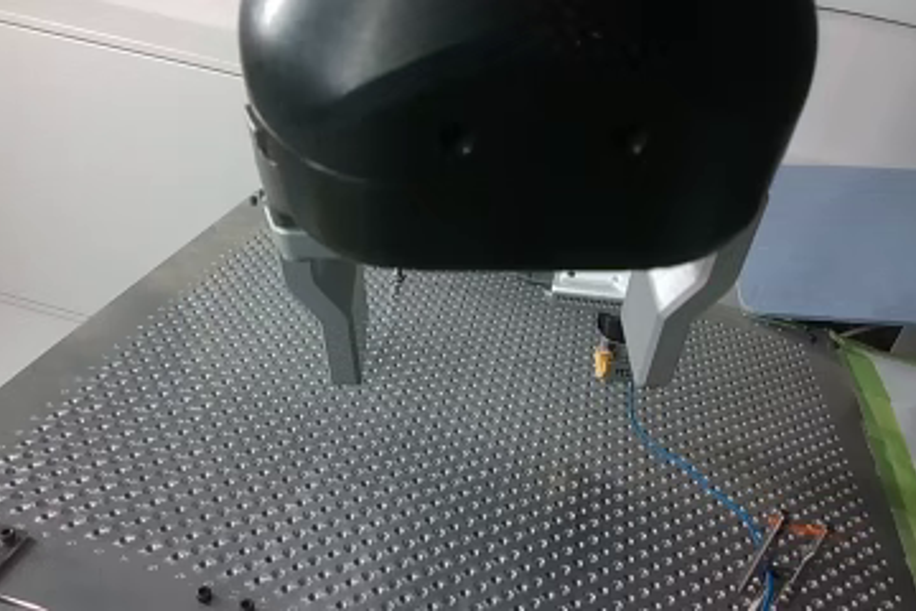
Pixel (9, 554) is 0.0 inches above the table.
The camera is 17.3 inches above the table.
